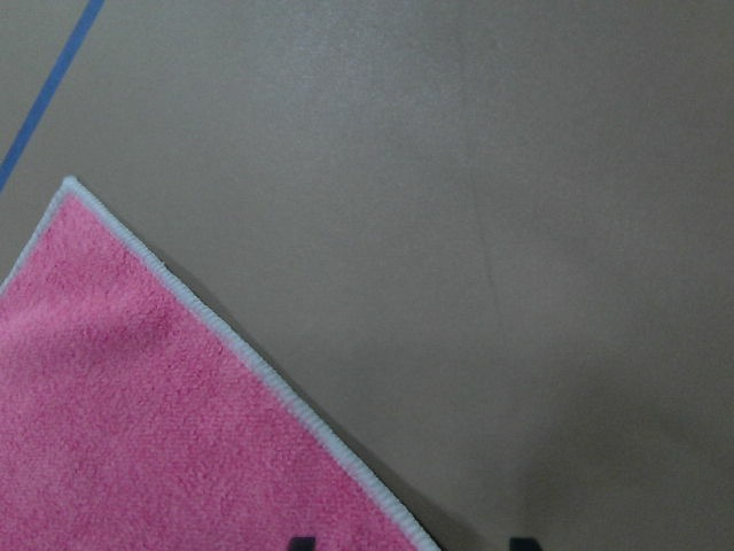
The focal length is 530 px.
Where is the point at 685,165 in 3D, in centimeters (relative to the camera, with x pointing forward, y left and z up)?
(15.5, -9.3, 3.2)

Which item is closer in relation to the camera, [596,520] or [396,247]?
[596,520]

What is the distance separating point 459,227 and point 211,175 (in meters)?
0.108

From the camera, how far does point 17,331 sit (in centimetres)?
24.6

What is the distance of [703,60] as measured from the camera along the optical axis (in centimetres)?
15.6

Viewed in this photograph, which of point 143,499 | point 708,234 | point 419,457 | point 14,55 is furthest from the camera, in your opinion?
point 14,55

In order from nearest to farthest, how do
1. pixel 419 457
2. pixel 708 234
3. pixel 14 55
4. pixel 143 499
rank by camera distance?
pixel 708 234 → pixel 419 457 → pixel 143 499 → pixel 14 55

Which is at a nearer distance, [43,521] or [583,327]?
[583,327]

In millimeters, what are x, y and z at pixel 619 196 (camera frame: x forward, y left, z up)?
(161, -77, 23)

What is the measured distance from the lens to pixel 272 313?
201 mm

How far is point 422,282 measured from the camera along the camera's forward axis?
0.181m

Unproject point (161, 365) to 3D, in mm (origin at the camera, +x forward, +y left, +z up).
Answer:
(213, 83, -37)

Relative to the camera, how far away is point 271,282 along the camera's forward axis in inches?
7.99

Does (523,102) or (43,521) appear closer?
(523,102)

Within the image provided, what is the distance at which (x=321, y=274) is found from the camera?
19.5 cm

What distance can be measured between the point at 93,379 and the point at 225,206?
95 mm

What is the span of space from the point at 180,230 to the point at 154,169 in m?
0.033

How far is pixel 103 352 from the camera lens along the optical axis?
225mm

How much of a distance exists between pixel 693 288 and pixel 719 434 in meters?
0.040

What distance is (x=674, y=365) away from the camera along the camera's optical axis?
15.0 cm

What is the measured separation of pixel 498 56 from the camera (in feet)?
0.592

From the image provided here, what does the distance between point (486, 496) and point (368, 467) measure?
0.131ft

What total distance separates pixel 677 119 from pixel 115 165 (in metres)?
0.224
